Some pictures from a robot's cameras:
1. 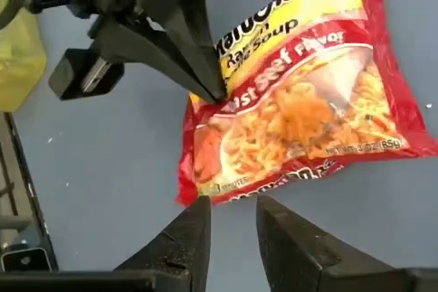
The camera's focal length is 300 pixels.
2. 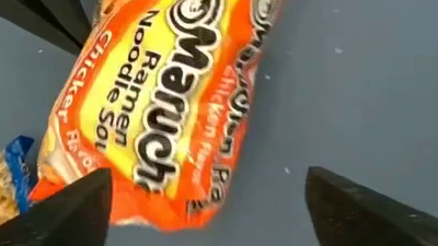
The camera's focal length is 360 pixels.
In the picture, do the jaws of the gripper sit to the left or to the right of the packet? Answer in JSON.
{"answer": "right"}
